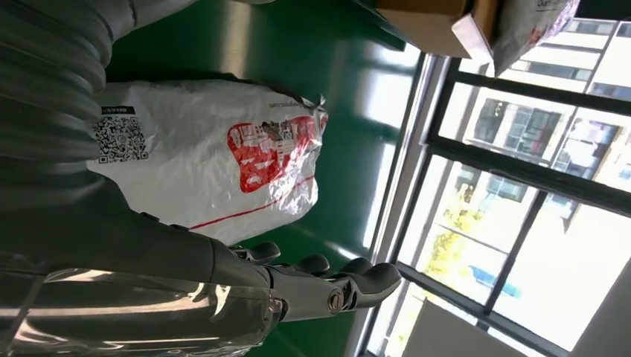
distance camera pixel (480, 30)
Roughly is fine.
about 41 cm
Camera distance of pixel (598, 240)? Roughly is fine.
about 245 cm
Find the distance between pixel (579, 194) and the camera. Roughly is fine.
about 250 cm
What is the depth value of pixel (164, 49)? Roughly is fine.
about 26 cm
